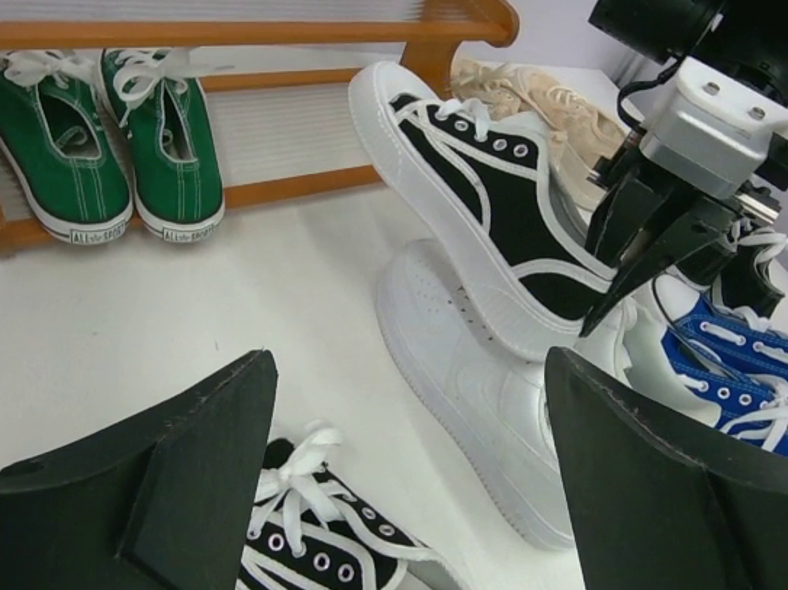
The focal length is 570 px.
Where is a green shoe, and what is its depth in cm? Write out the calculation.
Position in the image: (31, 94)
Endpoints: (7, 157), (101, 127)
Apparent size = √((101 - 7)² + (157 - 127)²) = 99 px
Actual size ≈ 7.7 cm
Depth = focal length × actual size / apparent size = 570 × 7.7 / 99 = 44.3 cm
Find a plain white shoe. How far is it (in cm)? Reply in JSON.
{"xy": [479, 390], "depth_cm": 41.6}
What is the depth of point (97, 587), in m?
0.07
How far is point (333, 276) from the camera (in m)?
0.52
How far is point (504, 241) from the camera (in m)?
0.35
